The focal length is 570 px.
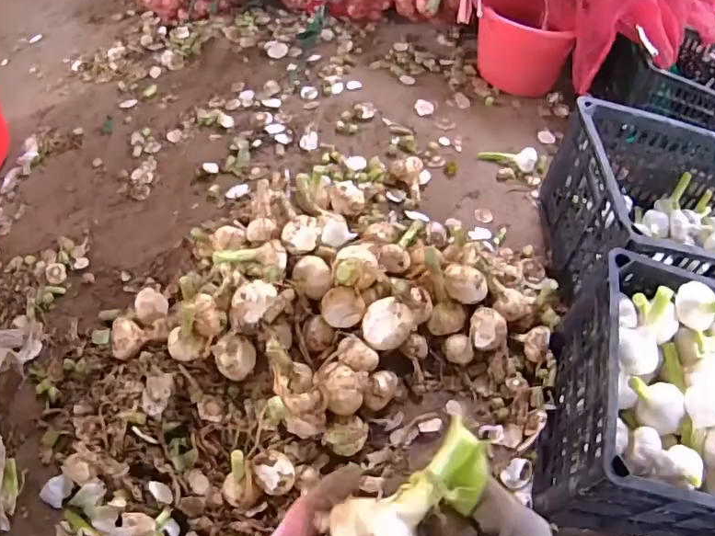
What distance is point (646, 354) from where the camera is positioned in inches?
23.35

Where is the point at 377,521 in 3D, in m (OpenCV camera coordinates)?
(0.012, 0.143, 0.297)

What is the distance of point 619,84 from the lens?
1.175 meters

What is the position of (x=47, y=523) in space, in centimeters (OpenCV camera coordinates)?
(-44.3, 34.4, 65.1)

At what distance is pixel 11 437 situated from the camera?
713 millimetres

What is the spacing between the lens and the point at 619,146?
93.0cm

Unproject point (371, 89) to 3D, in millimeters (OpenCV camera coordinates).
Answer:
(32, -392, 1189)

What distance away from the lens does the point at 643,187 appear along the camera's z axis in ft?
3.210

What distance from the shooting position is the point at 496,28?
107.9 centimetres

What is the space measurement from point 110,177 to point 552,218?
82.4 cm

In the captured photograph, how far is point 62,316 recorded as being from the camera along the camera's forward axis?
33.28 inches

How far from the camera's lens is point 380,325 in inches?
29.48

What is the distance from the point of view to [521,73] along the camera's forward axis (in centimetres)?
113.9
